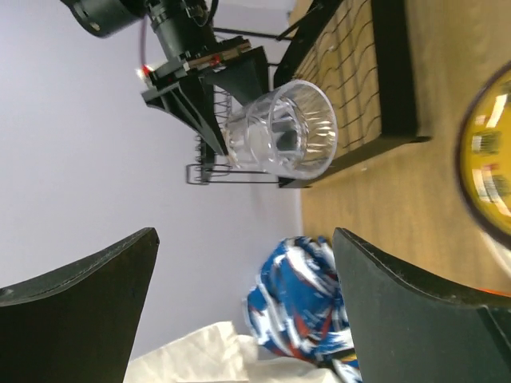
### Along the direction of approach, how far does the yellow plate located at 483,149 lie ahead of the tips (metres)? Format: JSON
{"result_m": 0.119}

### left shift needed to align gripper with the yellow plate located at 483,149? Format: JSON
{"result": false}

